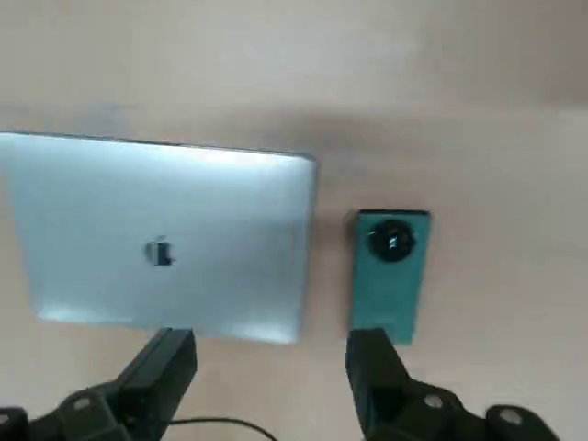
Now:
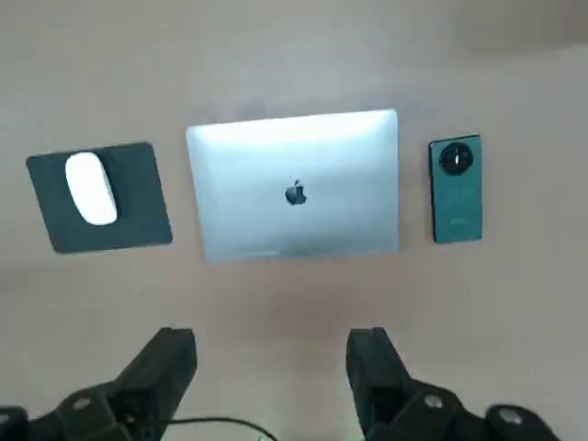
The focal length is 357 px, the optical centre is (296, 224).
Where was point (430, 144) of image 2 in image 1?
[357, 214]
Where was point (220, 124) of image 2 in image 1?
[47, 134]
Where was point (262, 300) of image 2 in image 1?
[112, 374]
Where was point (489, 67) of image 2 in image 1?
[461, 120]
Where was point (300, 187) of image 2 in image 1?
[167, 245]
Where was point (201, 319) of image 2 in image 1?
[28, 384]
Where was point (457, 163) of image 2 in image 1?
[392, 246]
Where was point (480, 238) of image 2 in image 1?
[409, 343]
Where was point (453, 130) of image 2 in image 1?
[395, 201]
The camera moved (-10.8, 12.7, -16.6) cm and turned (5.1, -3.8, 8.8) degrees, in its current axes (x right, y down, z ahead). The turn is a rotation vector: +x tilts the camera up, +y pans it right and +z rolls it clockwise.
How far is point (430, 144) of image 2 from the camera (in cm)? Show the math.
Match in image 1: (357, 214)
Lens distortion: small
Without the rotation = (357, 214) rotated by (-5.1, 3.8, -8.8) degrees = (382, 235)
Shift in y = 235 - 144 = 91 px
Pixels from centre = 235 - 224 = 11 px
Depth = (focal length * move down - pixels from centre * move ahead) / shift = (357 * 12.7 - 11 * (-16.6)) / 91 = (4533.9 - (-182.6)) / 91 = 4716.5 / 91 = 51.8 cm
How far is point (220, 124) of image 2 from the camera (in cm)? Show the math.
Match in image 1: (47, 134)
Lens distortion: small
Without the rotation = (47, 134) rotated by (-5.1, 3.8, -8.8) degrees = (76, 205)
Shift in x = 76 - 220 = -144 px
Pixels from centre = 76 - 296 = -220 px
Depth = (focal length * move right - pixels from centre * move ahead) / shift = (357 * (-10.8) - (-220) * (-16.6)) / (-144) = (-3855.6 - 3652) / (-144) = -7507.6 / (-144) = 52.1 cm
